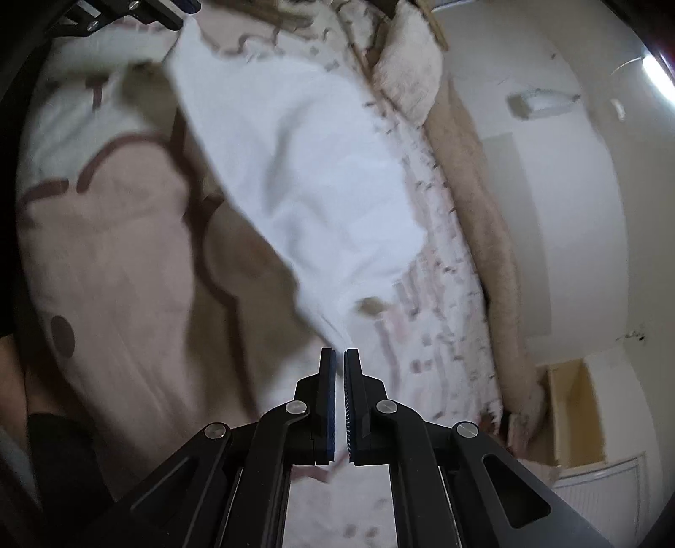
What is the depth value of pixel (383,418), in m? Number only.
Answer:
0.071
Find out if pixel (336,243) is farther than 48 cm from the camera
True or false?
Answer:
False
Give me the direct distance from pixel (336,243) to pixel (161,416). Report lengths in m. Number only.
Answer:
0.233
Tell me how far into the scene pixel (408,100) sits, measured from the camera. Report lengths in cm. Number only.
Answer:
67.1
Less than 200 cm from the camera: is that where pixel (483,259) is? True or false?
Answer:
True
